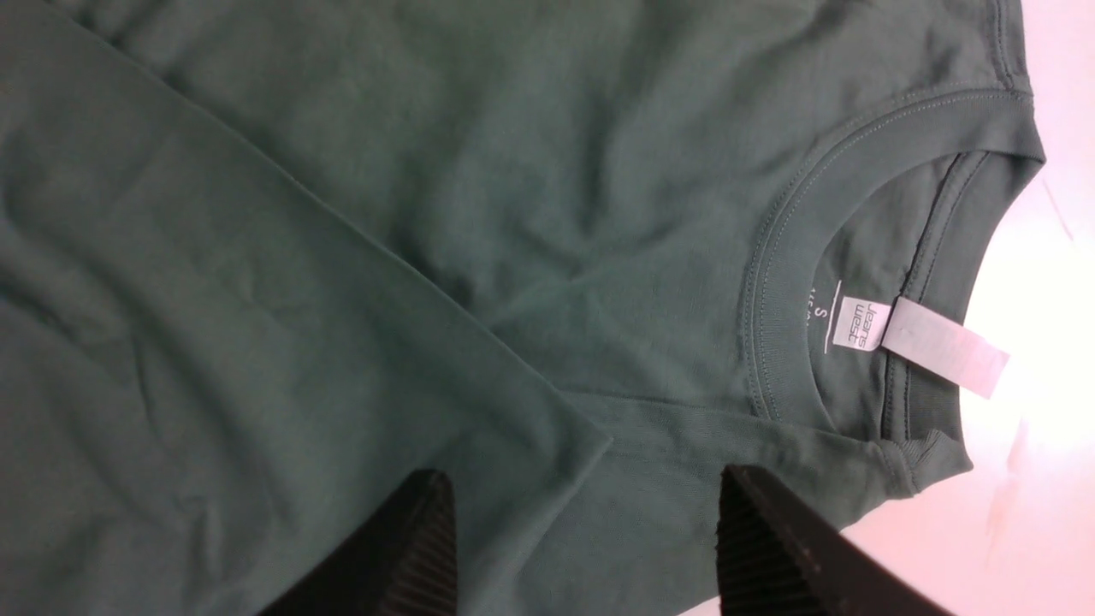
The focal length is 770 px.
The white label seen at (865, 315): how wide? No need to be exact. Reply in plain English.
Best guess: 2 centimetres.
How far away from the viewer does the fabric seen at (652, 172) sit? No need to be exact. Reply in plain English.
Roughly 30 centimetres.
